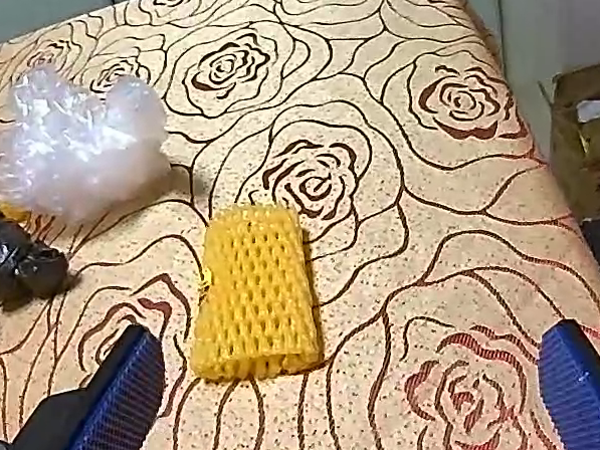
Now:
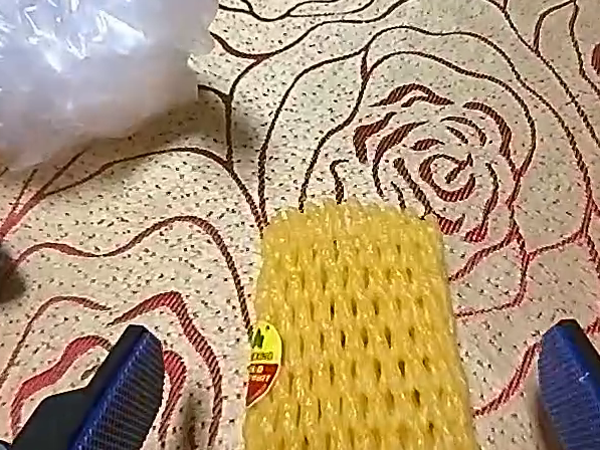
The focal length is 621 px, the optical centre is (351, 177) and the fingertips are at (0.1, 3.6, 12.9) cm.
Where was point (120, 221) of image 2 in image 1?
[132, 244]
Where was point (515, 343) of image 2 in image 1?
[348, 267]
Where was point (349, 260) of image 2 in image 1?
[246, 234]
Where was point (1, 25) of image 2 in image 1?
[51, 141]
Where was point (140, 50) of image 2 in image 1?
[131, 146]
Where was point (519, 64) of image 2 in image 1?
[368, 113]
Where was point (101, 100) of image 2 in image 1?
[113, 178]
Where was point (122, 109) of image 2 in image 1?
[126, 183]
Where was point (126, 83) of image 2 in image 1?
[126, 167]
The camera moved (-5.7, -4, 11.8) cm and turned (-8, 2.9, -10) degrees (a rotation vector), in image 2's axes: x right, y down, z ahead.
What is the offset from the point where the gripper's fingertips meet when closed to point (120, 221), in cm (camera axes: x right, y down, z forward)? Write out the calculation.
Same point in image 1: (132, 244)
Lens distortion: small
Without the rotation = (132, 244) rotated by (8, -2.9, 10) degrees = (95, 115)
Parallax in y = 115 − 221 = -106 px
Pixels from centre = 115 − 177 = -62 px
Depth = (focal length × move down − pixels from centre × move ahead) / parallax = (621 × (-4) − (-62) × 11.8) / (-106) = (-2484 − (-731.6)) / (-106) = -1752.4 / (-106) = 16.5 cm
Right of the camera ≈ -6.5 cm
Down from the camera ≈ 1.2 cm
Offset = (right, down, depth) − fingertips = (-6.5, 1.2, 16.5) − (0.1, 3.6, 12.9) = (-6.6, -2.4, 3.6) cm
Would closing now pinch that exact spot? no
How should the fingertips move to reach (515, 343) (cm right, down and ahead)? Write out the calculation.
Same point in image 1: (348, 267)
Lens distortion: small
Without the rotation = (348, 267) rotated by (8, -2.9, 10) degrees = (309, 176)
Parallax in x = 309 − 515 = -206 px
Pixels from centre = 309 − 351 = -42 px
Depth = (focal length × move right − pixels from centre × move ahead) / parallax = (621 × (-5.7) − (-42) × 11.8) / (-206) = (-3539.7 − (-495.6)) / (-206) = -3044.1 / (-206) = 14.8 cm
Right of the camera ≈ 4.1 cm
Down from the camera ≈ 4.1 cm
Offset = (right, down, depth) − fingertips = (4.1, 4.1, 14.8) − (0.1, 3.6, 12.9) = (4.0, 0.5, 1.9) cm
Would closing now pinch that exact spot? no
